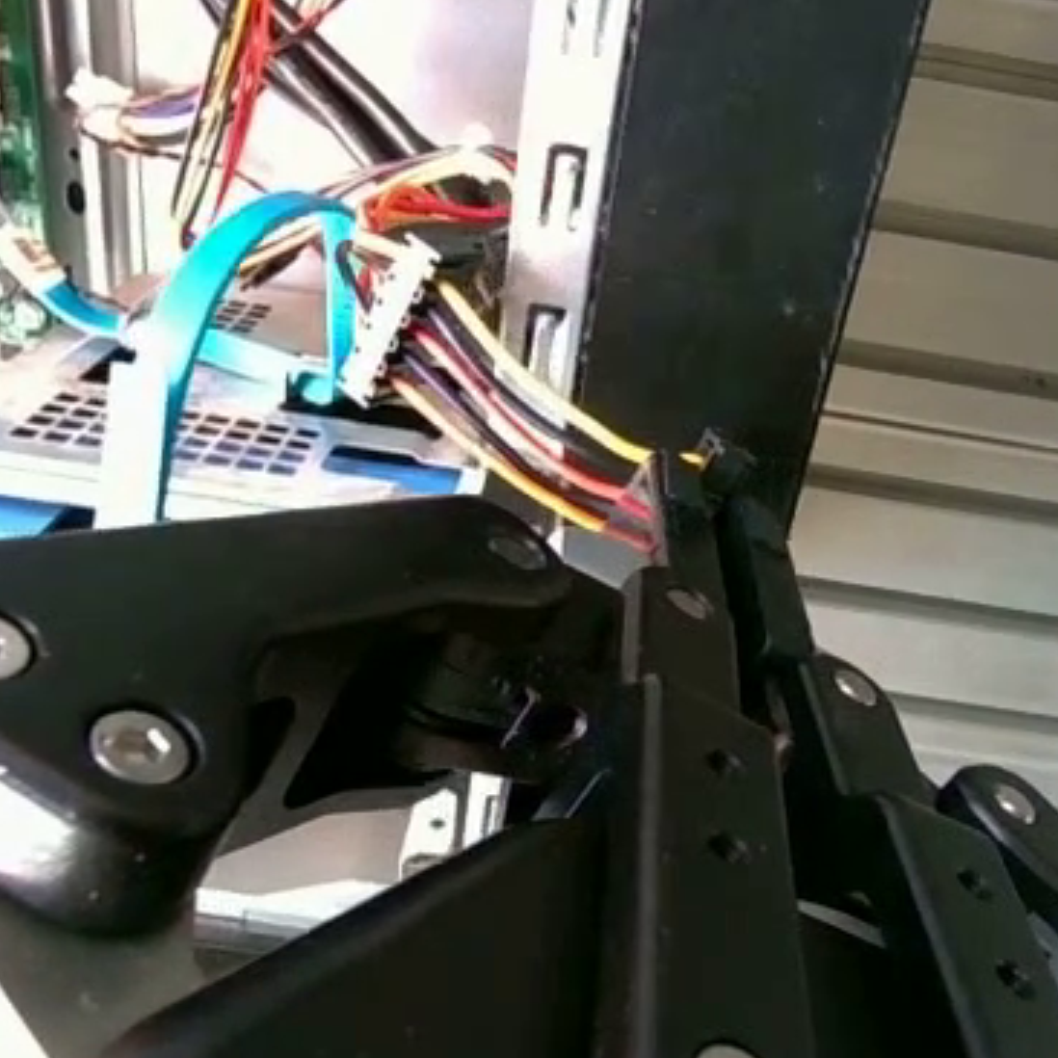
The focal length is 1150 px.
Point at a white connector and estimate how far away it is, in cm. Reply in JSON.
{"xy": [403, 278], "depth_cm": 15.3}
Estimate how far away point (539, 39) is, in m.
0.151
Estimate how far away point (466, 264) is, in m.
0.159
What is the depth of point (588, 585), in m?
0.126
